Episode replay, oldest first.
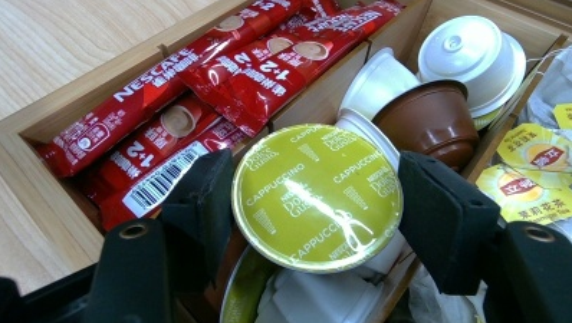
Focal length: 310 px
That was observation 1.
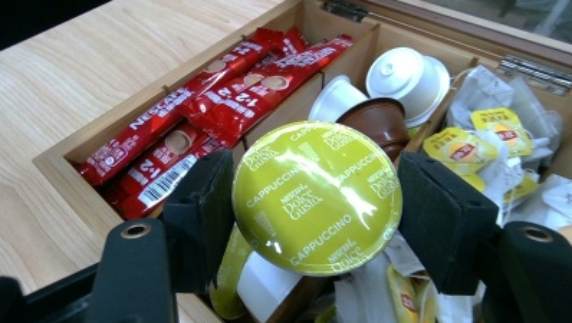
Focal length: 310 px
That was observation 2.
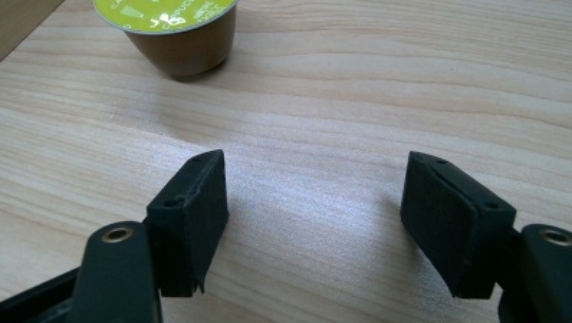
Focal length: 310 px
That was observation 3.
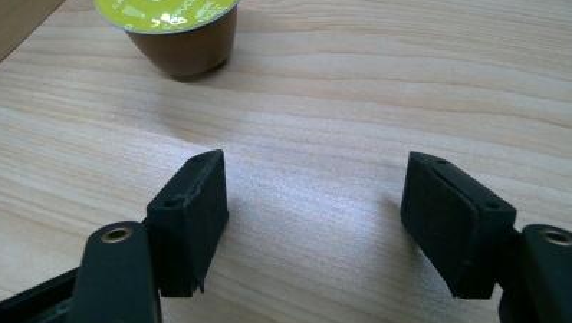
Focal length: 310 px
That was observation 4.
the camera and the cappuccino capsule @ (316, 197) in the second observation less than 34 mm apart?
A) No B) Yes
A
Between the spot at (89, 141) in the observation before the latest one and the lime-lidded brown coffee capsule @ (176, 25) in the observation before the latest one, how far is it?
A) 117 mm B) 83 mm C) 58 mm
C
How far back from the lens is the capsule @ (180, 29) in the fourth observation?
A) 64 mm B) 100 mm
B
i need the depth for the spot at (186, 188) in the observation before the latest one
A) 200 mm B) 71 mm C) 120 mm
B
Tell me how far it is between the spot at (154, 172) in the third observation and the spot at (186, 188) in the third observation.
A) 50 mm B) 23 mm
A
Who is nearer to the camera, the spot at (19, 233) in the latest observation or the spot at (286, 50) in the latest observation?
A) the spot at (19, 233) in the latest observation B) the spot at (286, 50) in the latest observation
A
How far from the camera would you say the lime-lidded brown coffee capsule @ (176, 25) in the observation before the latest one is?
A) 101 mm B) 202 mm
A
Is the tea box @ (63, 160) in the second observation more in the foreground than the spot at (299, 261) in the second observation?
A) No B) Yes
A
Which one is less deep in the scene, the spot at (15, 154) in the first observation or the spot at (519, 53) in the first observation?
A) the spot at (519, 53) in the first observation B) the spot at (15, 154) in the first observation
B
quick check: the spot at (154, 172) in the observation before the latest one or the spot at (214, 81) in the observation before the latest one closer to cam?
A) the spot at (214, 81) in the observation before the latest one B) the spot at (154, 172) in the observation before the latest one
B
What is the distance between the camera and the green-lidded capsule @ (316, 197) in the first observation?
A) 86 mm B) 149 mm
A
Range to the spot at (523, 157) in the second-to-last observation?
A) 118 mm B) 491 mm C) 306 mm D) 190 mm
A
